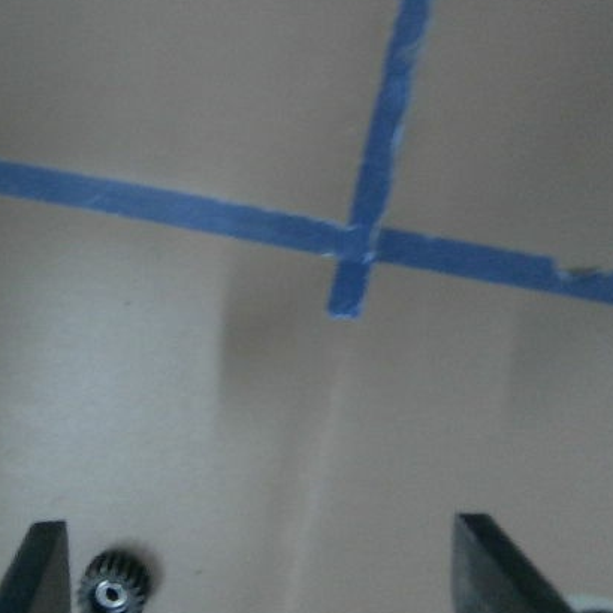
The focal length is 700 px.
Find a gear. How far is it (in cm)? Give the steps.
Location: (114, 586)
Edge pixels: (82, 578), (144, 603)
Span in the image = sqrt((144 - 82)^2 + (603 - 578)^2) = 67 px
Physical span ≈ 2.1 cm
Depth = focal length * physical span / span in the image = 700 * 2.1 / 67 = 21.9 cm
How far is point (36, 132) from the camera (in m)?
0.20
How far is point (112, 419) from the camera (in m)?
0.21
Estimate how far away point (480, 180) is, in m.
0.19
